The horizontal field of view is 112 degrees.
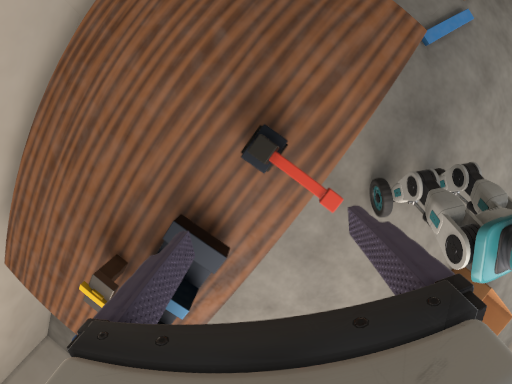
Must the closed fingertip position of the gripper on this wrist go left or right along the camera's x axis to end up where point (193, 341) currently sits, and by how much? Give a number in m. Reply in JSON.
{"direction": "left", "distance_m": 0.029}

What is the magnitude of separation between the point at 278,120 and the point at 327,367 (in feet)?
1.663

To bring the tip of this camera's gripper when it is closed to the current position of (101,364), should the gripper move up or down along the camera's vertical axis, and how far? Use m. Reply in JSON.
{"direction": "down", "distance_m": 0.017}

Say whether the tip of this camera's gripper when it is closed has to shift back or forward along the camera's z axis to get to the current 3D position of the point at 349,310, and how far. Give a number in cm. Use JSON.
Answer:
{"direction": "back", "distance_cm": 13.7}

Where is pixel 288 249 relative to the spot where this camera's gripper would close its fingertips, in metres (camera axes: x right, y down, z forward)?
(0.175, 0.295, 1.251)

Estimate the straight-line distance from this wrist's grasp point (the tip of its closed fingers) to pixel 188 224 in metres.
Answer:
0.349

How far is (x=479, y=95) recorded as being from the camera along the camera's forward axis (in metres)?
1.183

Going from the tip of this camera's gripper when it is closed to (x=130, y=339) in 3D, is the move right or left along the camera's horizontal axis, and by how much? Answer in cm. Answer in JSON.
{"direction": "left", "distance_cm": 5.1}

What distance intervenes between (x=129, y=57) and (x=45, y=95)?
29.7cm

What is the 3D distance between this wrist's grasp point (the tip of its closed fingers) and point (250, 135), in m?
0.357

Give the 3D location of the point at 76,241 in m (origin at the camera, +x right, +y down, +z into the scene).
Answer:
(-0.509, 0.140, 0.610)

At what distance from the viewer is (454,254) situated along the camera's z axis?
650 millimetres

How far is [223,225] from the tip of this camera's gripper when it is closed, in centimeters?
38.0

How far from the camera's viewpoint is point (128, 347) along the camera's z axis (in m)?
0.064

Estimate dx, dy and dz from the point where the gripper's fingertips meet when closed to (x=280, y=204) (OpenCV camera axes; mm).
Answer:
(42, -6, 352)

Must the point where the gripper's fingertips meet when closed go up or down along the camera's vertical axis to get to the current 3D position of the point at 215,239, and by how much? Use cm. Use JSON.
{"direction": "down", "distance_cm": 6.7}

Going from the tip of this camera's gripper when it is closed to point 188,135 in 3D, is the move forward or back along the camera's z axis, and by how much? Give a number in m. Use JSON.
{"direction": "forward", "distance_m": 0.330}

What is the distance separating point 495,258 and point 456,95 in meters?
1.156

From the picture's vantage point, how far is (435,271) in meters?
0.088

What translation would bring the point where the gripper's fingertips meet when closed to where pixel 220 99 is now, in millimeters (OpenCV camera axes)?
(-84, -225, 310)
